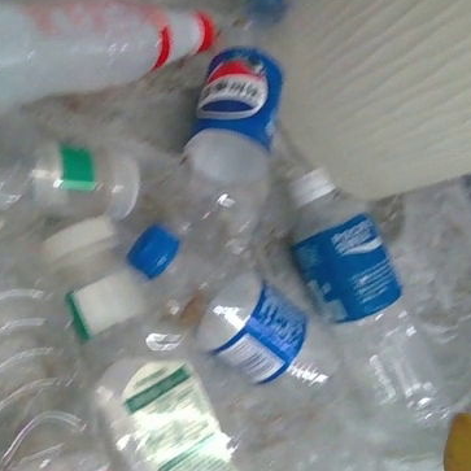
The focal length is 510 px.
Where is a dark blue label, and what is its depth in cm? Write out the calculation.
Pixel: (347, 266)
Edges: (329, 228), (368, 316)
Size in the image = √((368 - 329)² + (316 - 228)²) = 96 px
Physical size ≈ 6.9 cm
Distance = focal length × physical size / size in the image = 510 × 6.9 / 96 = 36.7 cm
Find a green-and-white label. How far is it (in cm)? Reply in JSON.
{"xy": [184, 450], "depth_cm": 25.4}
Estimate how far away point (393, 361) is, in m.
0.382
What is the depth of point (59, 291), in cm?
26.0
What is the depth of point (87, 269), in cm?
26.9
